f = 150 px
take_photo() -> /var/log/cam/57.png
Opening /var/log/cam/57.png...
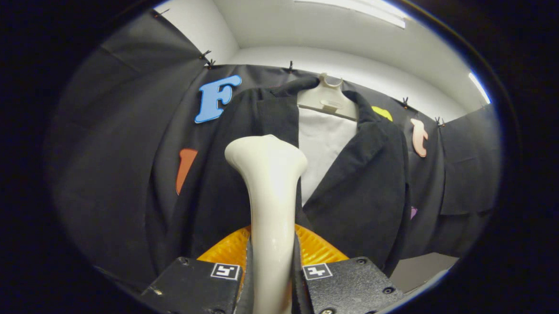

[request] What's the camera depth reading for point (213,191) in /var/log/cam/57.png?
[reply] 20.8 cm
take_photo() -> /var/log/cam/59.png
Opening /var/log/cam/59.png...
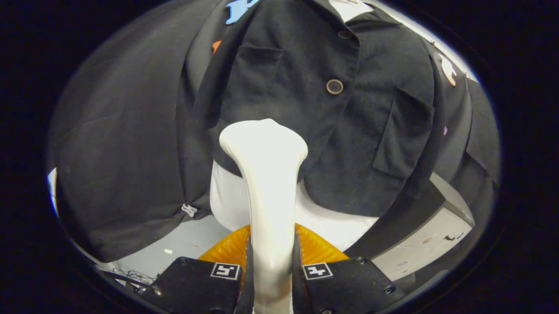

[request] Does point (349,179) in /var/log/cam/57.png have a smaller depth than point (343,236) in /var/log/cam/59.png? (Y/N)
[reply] Y
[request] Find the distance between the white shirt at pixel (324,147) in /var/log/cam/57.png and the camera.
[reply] 24.0 cm
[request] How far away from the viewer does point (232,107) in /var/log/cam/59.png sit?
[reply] 22.9 cm
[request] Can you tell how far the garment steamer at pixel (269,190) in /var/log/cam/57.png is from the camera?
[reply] 11.9 cm
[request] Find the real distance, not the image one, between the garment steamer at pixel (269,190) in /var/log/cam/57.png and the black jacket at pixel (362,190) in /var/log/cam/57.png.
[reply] 16.5 cm
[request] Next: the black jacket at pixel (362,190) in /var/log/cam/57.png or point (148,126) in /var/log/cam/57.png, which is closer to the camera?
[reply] The black jacket at pixel (362,190) in /var/log/cam/57.png
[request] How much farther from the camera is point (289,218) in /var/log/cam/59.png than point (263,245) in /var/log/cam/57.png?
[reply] 2.1 cm
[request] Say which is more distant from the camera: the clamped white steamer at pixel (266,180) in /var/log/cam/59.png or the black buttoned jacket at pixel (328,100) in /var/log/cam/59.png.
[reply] The black buttoned jacket
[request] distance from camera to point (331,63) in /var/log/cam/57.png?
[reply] 117.6 cm
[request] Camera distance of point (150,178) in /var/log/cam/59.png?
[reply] 66.0 cm
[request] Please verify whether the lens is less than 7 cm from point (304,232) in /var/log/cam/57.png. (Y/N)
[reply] N
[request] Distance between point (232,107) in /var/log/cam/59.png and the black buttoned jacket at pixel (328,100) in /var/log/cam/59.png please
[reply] 14.9 cm
